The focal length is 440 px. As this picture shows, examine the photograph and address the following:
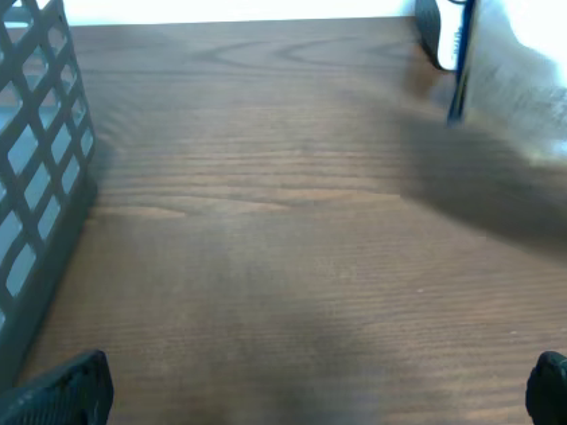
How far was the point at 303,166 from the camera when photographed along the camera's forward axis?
0.352 m

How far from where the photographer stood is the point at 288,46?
0.503 meters

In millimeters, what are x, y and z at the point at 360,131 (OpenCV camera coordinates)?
(68, -72, 384)

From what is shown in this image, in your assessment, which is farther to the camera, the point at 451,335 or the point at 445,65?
the point at 445,65

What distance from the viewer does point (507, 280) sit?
10.52 inches

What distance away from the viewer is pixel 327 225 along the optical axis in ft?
1.003

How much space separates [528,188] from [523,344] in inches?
5.57

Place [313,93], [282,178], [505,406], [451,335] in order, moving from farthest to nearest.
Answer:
[313,93], [282,178], [451,335], [505,406]

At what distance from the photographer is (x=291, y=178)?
342mm

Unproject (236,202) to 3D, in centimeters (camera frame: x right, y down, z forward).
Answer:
(-3.4, -0.7, 32.4)

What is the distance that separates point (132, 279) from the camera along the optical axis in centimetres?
27.7

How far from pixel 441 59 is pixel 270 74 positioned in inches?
7.10

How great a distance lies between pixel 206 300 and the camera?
0.265m

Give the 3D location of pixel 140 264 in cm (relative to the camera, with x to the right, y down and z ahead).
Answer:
(-9.0, 3.3, 28.6)

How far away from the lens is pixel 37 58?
9.36 inches

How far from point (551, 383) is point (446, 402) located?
15.0 centimetres

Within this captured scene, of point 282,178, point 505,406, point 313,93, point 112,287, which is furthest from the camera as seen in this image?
point 313,93

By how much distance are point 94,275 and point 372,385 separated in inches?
7.11

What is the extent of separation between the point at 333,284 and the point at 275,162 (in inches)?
4.97

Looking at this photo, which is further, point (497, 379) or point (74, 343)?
point (74, 343)

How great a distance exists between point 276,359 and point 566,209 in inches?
9.52

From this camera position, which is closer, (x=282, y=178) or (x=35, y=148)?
(x=35, y=148)

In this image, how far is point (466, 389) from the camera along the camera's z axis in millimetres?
220
